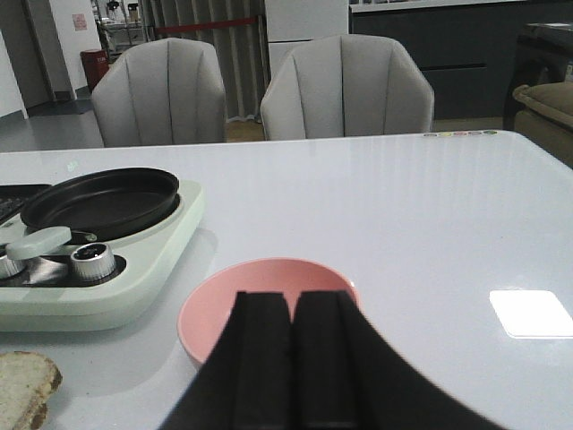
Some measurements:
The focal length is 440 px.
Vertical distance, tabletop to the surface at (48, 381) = 3.9 cm
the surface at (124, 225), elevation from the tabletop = 7.2 cm
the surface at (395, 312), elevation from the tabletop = 0.0 cm
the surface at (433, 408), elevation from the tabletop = 20.7 cm
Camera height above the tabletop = 26.8 cm
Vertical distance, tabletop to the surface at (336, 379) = 20.2 cm
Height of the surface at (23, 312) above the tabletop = 4.9 cm
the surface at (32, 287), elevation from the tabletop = 6.1 cm
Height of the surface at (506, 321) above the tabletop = 0.0 cm
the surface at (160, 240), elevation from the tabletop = 6.0 cm
